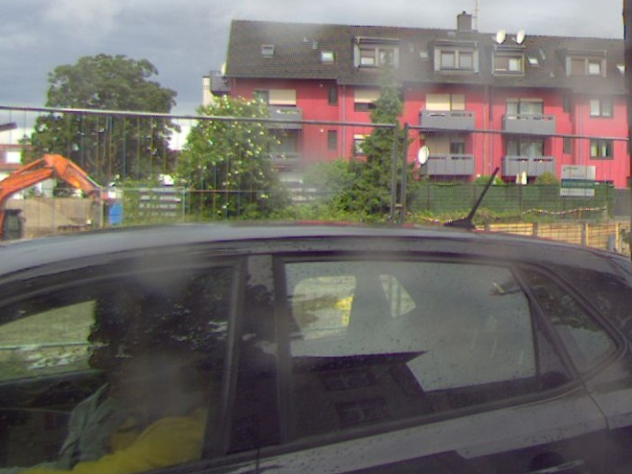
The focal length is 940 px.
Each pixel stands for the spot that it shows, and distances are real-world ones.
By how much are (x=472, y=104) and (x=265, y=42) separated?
1434 cm

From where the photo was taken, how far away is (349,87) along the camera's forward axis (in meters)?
61.6

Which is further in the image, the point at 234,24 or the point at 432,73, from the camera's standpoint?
the point at 234,24

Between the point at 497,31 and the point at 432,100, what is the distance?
9.11 metres

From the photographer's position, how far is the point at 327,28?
219 ft

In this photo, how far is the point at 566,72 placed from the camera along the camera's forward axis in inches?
2500

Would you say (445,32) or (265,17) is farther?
(265,17)

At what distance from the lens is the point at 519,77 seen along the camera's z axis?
62.8m

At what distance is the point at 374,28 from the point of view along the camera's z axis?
6666 cm

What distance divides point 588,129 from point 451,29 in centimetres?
5996

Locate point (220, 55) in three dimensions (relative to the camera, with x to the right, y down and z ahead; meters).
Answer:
(-6.09, -11.79, 65.41)

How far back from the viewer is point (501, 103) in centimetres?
6378

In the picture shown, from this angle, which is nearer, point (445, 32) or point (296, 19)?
point (445, 32)

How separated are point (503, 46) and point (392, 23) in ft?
28.3

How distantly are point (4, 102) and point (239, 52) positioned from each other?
5641cm

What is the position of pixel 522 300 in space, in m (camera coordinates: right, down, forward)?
(0.83, 0.25, 3.76)

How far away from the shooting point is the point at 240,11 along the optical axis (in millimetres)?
67429

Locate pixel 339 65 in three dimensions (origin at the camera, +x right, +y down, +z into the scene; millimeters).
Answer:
(1592, -10771, 62057)

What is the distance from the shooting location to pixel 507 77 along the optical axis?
2480 inches

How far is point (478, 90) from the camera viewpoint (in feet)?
206

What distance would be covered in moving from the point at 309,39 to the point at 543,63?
16322 mm
